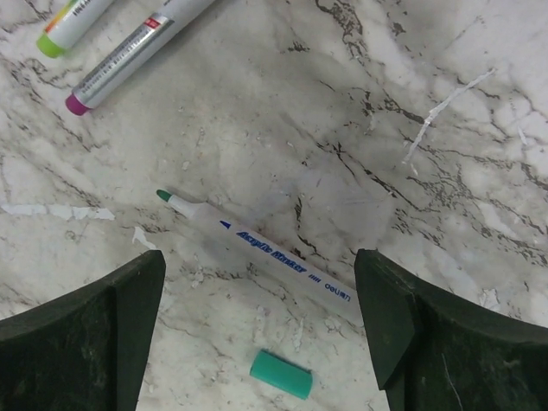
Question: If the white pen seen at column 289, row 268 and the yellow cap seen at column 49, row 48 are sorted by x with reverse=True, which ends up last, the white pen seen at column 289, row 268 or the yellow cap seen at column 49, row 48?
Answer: The yellow cap.

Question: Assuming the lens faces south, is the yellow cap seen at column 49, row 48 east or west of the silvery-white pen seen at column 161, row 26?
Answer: East.

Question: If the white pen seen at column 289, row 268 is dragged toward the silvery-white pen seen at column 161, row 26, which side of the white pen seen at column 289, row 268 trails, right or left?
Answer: Right.

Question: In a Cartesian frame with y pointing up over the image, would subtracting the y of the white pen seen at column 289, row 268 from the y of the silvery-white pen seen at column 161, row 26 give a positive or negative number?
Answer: Positive.

